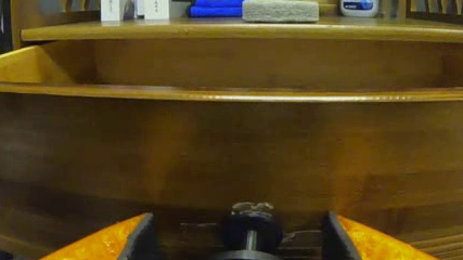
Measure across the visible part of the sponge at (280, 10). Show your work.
Physical size ≈ 7.0 cm
Opposite edges: (242, 10), (318, 10)
Size in pixels = 318 - 242 = 76 px
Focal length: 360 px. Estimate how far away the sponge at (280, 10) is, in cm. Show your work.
Distance from the camera = focal length × physical size / size in pixels = 360 × 7.0 / 76 = 33.2 cm
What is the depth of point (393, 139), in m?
0.137
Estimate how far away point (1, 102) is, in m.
0.143
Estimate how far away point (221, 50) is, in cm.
41.9
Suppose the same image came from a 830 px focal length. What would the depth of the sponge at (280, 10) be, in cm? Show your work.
Distance from the camera = focal length × physical size / size in pixels = 830 × 7.0 / 76 = 76.4 cm
